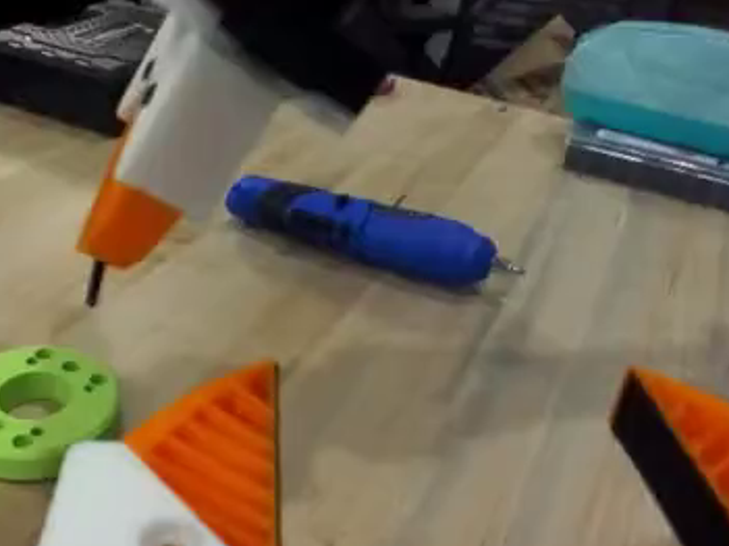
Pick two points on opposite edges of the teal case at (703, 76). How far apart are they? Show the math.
Real span ~ 11.6 cm
Edge pixels: (689, 146), (713, 30)
Span in pixels = sqrt((713 - 689)**2 + (146 - 30)**2) = 118 px
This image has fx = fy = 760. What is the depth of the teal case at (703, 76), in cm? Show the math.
Distance = focal length * real span / span in pixels = 760 * 11.6 / 118 = 74.7 cm
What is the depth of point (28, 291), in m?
0.50
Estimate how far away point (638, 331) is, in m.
0.53
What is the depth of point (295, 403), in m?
0.44
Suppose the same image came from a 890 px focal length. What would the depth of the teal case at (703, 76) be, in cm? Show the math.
Distance = focal length * real span / span in pixels = 890 * 11.6 / 118 = 87.5 cm
